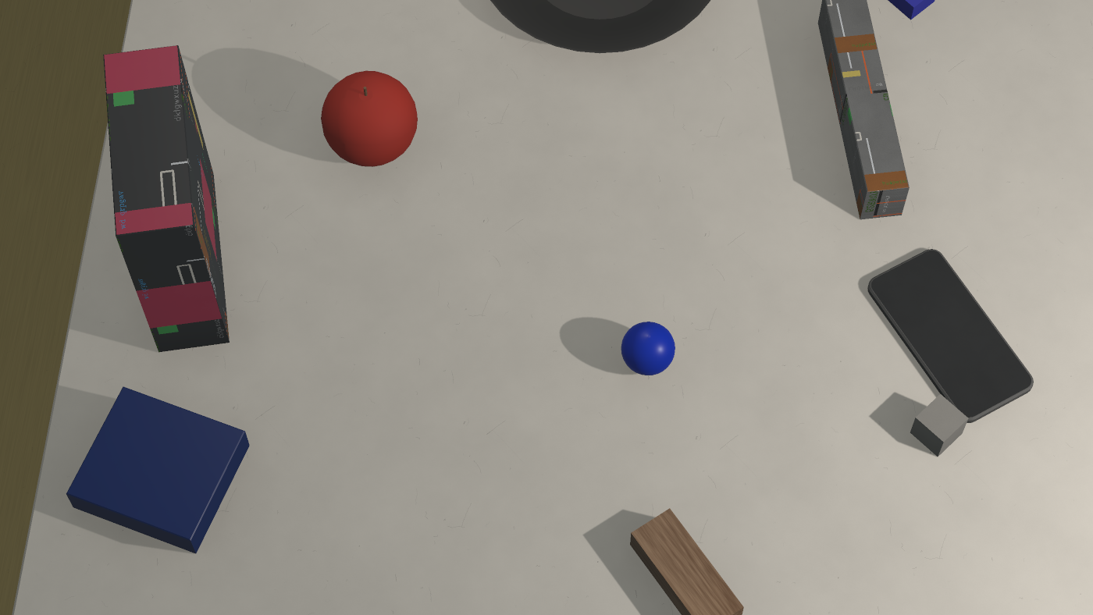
> Say the depth of point (101, 177). Tell me briefly.
Maybe 181 cm.
> distance from camera to the block located at (938, 425)? Answer in a sentence.
It's 167 cm away.
> The block located at (938, 425) and point (516, 528): distance? Answer in a sentence.
That's roughly 34 cm.
